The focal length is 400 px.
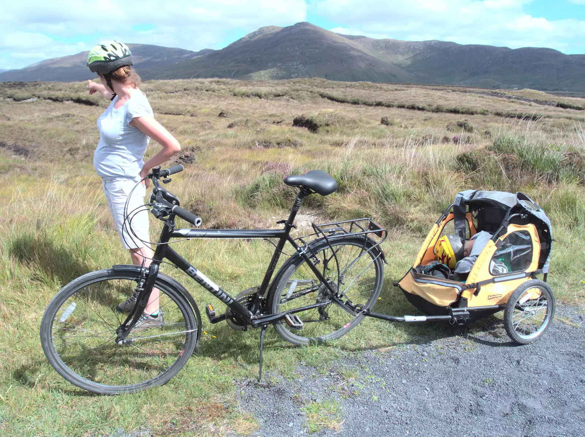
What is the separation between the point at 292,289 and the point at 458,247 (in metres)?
1.79

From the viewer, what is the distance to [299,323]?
3.08 m

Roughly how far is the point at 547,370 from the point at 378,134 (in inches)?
707

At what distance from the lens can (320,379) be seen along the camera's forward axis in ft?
9.53

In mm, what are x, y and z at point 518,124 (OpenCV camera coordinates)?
(6388, -2665, 11211)

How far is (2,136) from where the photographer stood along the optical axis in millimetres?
23609

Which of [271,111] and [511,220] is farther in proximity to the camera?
[271,111]

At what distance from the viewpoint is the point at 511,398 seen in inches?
107

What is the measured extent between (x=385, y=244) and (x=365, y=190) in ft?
6.39

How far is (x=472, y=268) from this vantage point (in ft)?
10.6

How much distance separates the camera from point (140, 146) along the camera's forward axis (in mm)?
3029

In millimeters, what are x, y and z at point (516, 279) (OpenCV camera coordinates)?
(1907, 519, 3375)

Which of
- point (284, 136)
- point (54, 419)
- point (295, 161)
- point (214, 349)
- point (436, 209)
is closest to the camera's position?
point (54, 419)

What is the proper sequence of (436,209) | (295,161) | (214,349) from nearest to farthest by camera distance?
(214,349) < (436,209) < (295,161)

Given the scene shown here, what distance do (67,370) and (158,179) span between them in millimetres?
1376

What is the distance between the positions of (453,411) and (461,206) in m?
2.03

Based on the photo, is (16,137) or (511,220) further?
(16,137)

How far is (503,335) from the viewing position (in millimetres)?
3473

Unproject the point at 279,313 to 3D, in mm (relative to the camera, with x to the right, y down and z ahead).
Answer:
(-100, 731, 3053)

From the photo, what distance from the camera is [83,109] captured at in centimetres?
3469

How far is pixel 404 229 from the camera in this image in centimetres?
602

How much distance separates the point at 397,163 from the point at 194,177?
5847 mm

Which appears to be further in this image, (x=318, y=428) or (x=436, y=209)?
(x=436, y=209)
